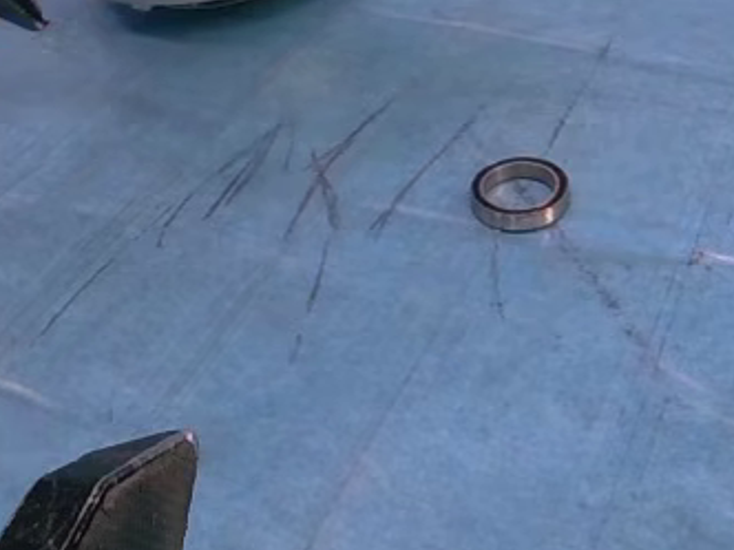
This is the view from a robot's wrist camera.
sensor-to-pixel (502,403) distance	14.7 cm
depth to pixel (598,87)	21.1 cm
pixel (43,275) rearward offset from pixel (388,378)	3.2 cm
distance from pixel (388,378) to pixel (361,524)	3.0 cm
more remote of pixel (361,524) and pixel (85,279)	Pixel (85,279)
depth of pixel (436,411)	14.7 cm
